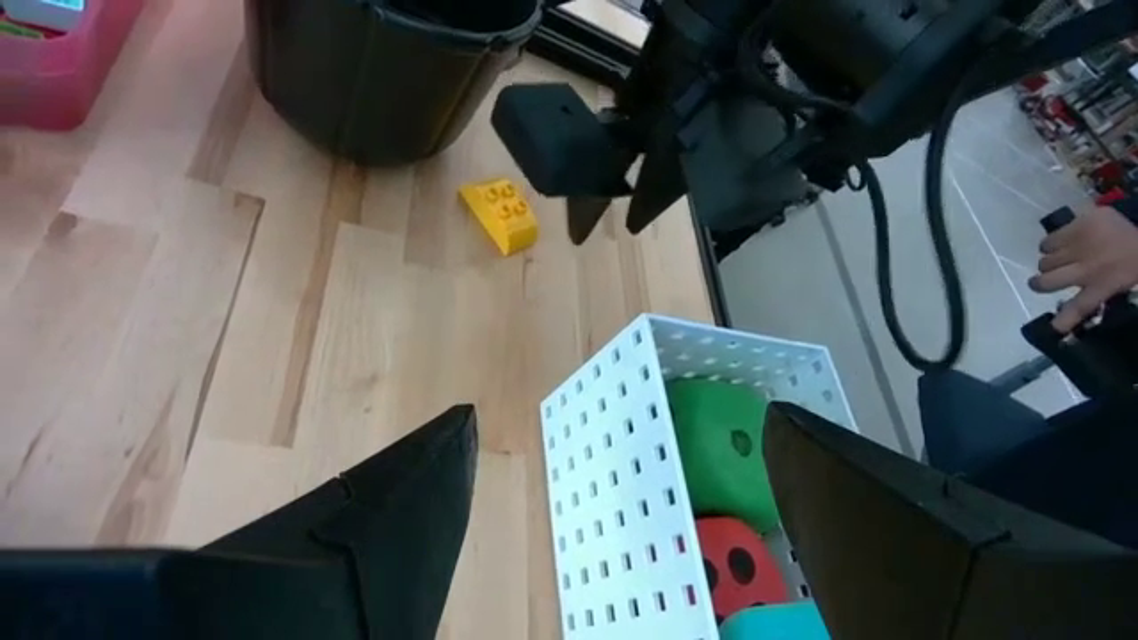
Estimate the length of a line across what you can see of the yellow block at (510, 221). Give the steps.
Actual span ≈ 5.9 cm
Edges: (481, 181), (529, 246)
Apparent span = √((529 − 481)² + (246 − 181)²) = 81 px
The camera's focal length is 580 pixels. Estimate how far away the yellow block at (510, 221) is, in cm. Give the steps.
Distance = focal length × actual span ÷ apparent span = 580 × 5.9 ÷ 81 = 42.2 cm
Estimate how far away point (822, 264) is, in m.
2.564
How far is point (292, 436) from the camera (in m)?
0.296
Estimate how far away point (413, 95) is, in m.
0.342
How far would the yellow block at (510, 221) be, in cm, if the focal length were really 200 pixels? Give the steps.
Distance = focal length × actual span ÷ apparent span = 200 × 5.9 ÷ 81 = 14.6 cm
